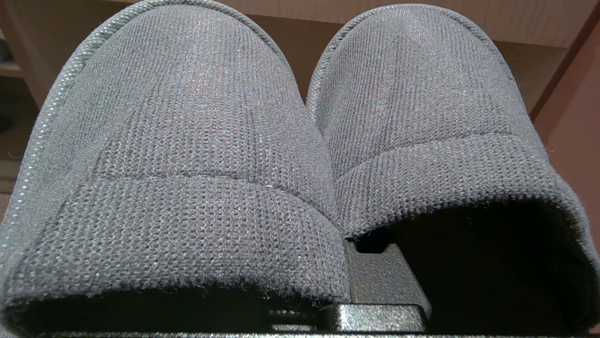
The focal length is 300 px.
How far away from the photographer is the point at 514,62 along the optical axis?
2.448ft
